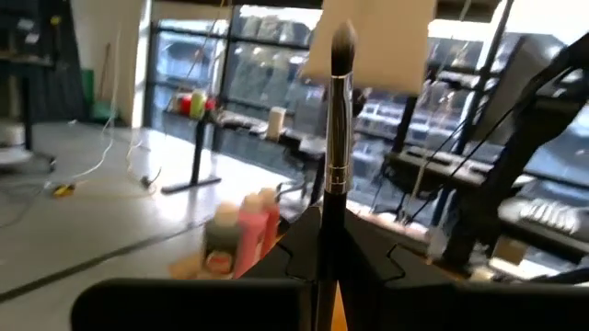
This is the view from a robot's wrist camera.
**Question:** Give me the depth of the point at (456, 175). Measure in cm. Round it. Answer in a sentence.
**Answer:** Seen from the camera, the point at (456, 175) lies at a depth of 107 cm.

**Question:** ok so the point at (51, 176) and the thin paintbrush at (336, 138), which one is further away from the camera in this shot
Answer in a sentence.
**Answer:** Of the point at (51, 176) and the thin paintbrush at (336, 138), the more remote from the camera is the point at (51, 176).

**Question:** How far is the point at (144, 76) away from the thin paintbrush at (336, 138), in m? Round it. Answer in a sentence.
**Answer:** A straight line from the point at (144, 76) to the thin paintbrush at (336, 138) would be 5.36 m long.

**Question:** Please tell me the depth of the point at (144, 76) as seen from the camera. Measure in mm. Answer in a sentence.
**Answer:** The distance between the lens and the point at (144, 76) is 4649 mm.

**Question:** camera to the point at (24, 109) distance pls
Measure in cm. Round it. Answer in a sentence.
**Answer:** In camera coordinates, the point at (24, 109) has a depth of 294 cm.

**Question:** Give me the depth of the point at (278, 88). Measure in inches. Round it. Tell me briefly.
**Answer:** The point at (278, 88) is at a depth of 152 in.

